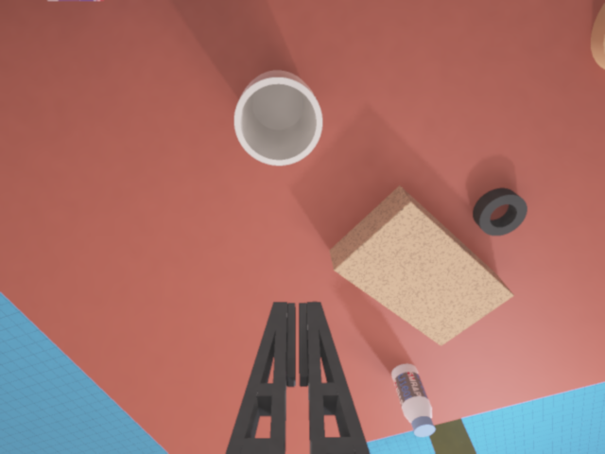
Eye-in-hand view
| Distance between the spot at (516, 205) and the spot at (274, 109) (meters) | 0.301 |
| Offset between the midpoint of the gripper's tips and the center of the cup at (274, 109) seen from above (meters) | 0.008 |
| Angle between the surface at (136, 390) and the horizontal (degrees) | 0 |
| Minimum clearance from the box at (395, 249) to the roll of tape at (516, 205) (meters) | 0.029 |
